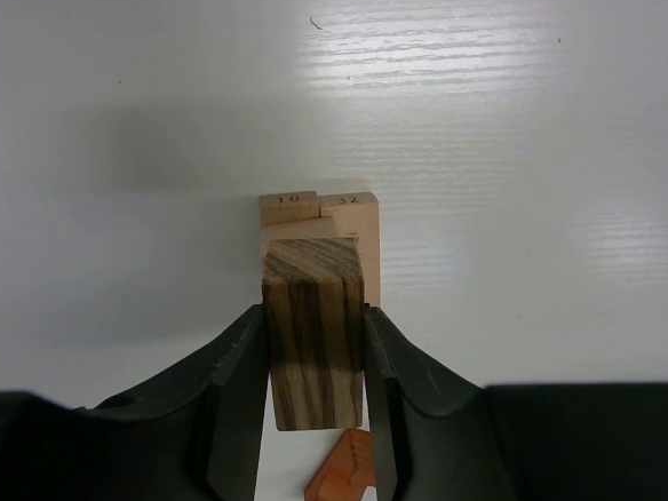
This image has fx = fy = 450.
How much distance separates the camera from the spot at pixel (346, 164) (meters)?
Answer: Maybe 0.192 m.
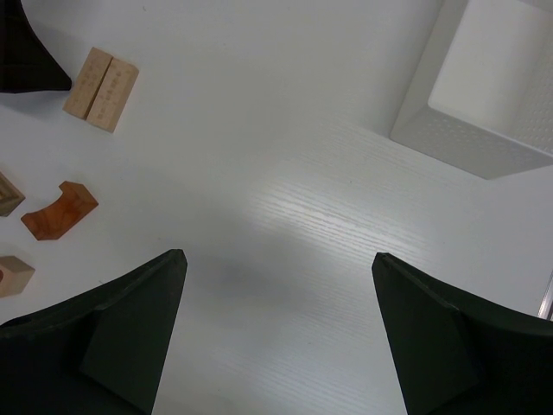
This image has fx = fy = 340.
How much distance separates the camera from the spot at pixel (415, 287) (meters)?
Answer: Maybe 0.102 m.
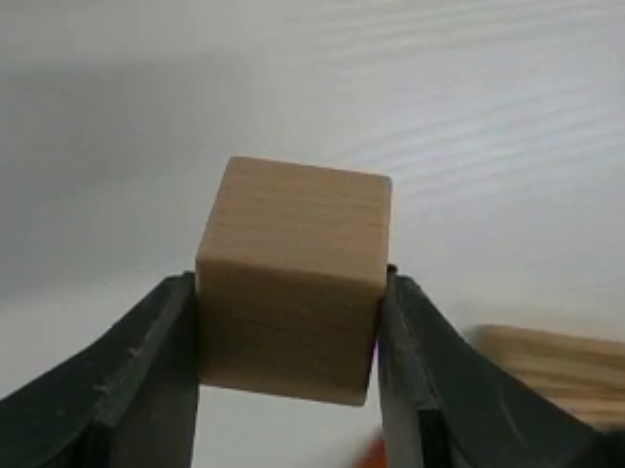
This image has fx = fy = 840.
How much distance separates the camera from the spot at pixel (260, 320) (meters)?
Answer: Maybe 0.138 m.
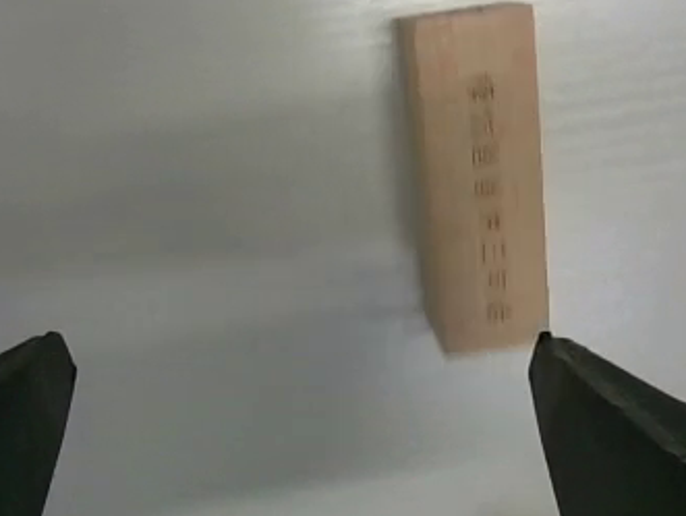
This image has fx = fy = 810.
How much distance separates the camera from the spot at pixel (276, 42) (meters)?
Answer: Maybe 0.172 m.
